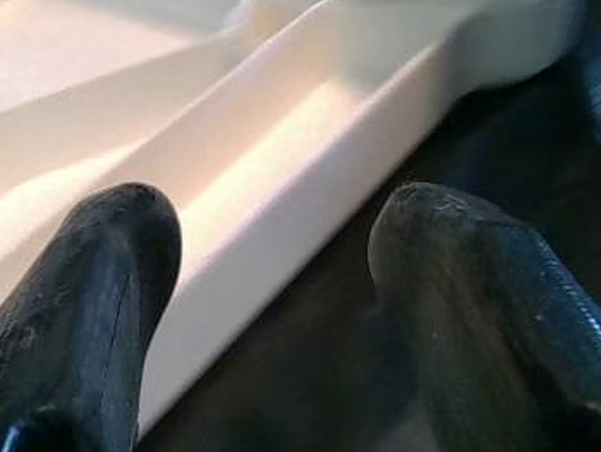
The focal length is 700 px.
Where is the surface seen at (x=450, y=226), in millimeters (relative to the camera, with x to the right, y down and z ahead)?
(17, 0, 84)

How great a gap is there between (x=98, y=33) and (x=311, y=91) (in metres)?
0.116

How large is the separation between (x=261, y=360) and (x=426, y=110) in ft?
0.328

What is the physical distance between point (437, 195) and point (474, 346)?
0.97 inches

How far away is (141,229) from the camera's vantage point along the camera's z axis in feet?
0.286

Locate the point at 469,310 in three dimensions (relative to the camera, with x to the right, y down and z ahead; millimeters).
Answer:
(17, 8, 75)

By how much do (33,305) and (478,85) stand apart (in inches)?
8.74

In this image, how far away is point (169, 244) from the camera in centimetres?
9.6

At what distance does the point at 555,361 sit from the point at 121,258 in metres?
0.044

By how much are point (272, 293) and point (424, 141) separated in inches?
3.25

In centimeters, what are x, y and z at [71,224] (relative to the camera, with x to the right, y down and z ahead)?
(-2.8, 0.0, 8.2)

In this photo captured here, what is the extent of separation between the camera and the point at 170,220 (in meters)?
0.096

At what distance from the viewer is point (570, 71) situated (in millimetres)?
266

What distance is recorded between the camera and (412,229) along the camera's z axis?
93 mm

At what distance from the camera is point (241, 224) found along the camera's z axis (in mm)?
184

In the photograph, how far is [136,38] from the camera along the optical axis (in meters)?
0.297

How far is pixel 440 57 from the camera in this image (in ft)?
0.769

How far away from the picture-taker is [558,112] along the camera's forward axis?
254 millimetres
